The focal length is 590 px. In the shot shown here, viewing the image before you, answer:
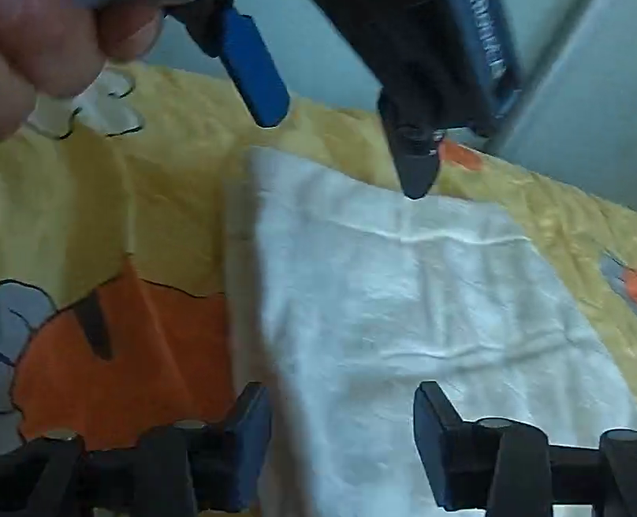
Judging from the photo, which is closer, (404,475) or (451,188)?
(404,475)

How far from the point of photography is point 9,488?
74 millimetres

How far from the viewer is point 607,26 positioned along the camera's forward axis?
92.9 cm

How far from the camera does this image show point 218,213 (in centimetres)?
27.5

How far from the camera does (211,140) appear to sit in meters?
0.323

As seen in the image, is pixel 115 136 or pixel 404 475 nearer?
pixel 404 475

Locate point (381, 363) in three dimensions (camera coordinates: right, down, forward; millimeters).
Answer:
(24, 41, 228)

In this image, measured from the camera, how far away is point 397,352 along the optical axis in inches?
9.23

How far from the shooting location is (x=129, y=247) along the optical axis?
0.223 meters

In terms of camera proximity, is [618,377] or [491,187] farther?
[491,187]

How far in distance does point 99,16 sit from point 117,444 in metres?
0.118

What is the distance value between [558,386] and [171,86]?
0.286 m

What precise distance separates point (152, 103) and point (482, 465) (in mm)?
292

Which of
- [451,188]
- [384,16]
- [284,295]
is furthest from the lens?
[451,188]

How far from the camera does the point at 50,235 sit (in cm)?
20.9

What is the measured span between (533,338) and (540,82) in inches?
32.82

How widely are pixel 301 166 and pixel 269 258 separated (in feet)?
0.198

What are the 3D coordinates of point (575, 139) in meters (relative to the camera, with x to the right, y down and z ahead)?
(0.518, -0.243, 1.103)

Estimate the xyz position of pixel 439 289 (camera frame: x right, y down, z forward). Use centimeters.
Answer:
(5.5, 1.4, 26.5)

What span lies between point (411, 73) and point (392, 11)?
22 mm

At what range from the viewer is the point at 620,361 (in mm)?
359

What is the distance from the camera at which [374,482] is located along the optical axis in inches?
7.23

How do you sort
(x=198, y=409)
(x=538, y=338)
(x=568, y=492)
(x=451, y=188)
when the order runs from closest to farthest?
(x=568, y=492)
(x=198, y=409)
(x=538, y=338)
(x=451, y=188)
